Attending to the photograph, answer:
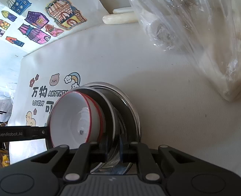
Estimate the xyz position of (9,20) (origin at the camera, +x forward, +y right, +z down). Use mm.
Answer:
(238, -298, -219)

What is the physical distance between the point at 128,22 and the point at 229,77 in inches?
8.70

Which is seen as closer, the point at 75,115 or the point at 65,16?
the point at 75,115

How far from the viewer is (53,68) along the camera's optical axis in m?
0.331

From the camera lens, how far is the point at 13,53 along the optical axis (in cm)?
42.1

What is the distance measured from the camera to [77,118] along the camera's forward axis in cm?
16.8

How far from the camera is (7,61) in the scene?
1.585 ft

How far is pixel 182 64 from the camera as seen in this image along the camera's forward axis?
0.196 metres

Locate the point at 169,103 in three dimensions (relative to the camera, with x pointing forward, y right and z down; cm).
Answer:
(19.3, 7.2, 0.8)

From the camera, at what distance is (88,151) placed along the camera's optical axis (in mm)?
81

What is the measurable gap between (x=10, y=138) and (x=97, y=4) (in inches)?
11.10

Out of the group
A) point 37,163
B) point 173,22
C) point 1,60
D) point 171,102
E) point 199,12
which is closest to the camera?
point 37,163

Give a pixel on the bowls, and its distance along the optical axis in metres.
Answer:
(72, 120), 0.170 metres

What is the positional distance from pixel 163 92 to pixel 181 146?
8.3 centimetres

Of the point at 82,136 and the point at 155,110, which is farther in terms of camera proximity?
the point at 155,110

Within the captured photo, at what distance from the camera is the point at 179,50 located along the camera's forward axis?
193mm

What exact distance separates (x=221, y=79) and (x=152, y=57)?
131mm

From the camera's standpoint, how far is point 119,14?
24.3 centimetres
